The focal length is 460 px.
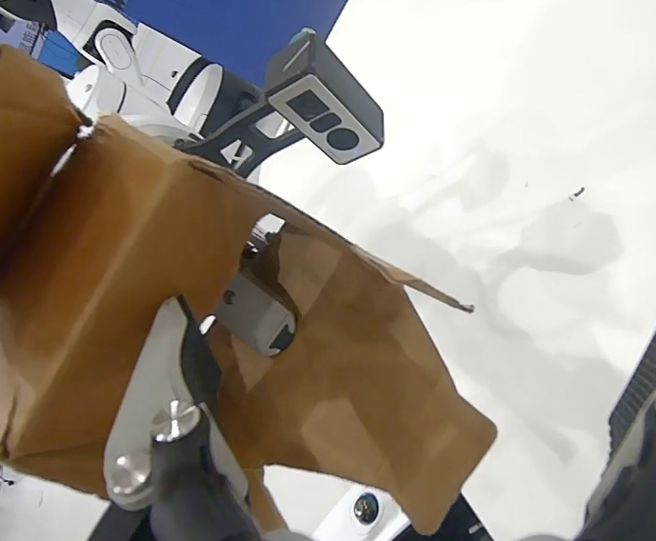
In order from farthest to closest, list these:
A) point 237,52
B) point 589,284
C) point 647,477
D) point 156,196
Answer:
point 237,52 → point 589,284 → point 156,196 → point 647,477

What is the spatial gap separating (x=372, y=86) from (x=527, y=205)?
273mm

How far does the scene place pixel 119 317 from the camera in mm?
116

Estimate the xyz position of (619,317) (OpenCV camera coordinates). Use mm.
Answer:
(172, 28, 245)

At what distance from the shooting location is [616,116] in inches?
10.90

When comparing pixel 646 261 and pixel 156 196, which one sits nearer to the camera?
pixel 156 196

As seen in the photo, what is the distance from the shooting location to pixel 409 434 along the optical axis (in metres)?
0.143

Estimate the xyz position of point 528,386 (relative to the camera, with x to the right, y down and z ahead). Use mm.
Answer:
(132, 75, 279)

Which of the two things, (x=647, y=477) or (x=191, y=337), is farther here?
(x=191, y=337)

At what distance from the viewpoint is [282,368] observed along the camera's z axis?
18.0cm

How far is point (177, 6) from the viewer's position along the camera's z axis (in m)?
1.297

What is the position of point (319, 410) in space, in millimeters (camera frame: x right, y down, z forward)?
(-1, 50, 166)

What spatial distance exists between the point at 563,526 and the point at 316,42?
29.5cm

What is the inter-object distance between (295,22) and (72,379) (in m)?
1.572

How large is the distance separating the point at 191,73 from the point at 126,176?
8.356 feet

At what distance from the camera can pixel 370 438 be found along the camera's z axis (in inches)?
5.94

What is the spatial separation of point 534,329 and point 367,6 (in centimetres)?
47.9

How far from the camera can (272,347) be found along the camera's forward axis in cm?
17.9

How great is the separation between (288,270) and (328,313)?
0.027 m

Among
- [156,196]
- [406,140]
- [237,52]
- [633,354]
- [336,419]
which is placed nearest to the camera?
[156,196]

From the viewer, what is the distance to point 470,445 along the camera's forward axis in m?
0.131

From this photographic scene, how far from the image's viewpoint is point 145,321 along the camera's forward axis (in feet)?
0.398
